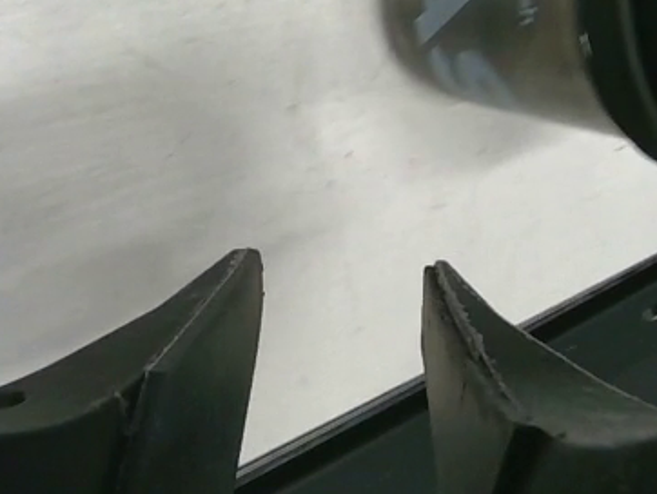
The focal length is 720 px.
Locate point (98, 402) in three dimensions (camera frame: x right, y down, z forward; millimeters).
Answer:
(-23, 16, 74)

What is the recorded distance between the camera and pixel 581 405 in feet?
0.245

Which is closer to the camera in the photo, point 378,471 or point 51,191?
point 51,191

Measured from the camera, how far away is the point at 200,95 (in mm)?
201

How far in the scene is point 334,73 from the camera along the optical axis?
0.221 metres

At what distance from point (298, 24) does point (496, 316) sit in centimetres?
13.3

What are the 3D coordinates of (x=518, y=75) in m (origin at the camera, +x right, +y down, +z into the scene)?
(0.047, -0.042, 0.171)

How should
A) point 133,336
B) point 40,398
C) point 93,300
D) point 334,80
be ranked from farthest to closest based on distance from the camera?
point 334,80 > point 93,300 > point 133,336 > point 40,398

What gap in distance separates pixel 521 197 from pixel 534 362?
0.193 m

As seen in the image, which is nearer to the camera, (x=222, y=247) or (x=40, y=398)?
(x=40, y=398)

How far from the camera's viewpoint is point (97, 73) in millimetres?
186

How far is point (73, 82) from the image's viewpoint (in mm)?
183

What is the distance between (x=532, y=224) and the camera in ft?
0.918

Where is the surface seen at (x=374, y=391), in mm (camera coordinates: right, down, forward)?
(17, 51, 257)

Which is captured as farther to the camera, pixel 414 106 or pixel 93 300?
pixel 414 106

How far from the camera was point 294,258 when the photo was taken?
0.228 metres

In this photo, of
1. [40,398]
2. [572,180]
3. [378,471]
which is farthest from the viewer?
[572,180]

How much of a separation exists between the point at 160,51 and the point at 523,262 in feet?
0.536

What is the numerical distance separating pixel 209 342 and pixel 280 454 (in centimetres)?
14.2

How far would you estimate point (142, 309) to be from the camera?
0.207 metres

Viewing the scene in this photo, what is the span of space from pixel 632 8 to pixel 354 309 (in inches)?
5.43

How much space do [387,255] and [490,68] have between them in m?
0.085

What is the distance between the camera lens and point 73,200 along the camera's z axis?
0.190 meters
